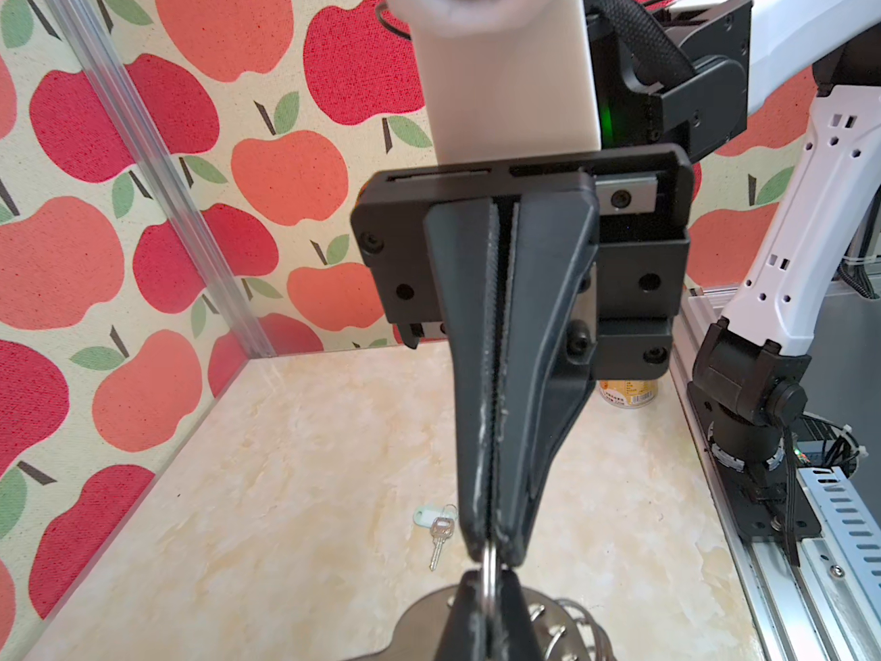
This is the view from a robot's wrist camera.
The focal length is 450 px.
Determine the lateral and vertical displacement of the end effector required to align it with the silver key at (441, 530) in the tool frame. 5.1cm left and 31.0cm down.
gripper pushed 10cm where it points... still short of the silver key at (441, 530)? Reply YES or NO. YES.
